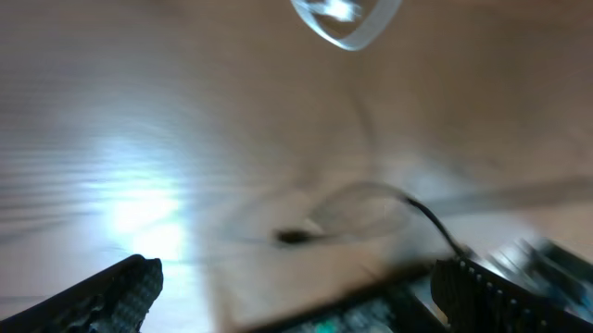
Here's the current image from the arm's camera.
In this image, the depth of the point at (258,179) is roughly 28.7 centimeters.
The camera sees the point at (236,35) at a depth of 22.3 centimeters.
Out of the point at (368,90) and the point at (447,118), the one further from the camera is the point at (447,118).
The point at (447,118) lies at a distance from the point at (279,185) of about 24.5 centimeters.
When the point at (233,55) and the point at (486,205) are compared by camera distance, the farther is the point at (486,205).
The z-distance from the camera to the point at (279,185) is 30.2 centimeters.
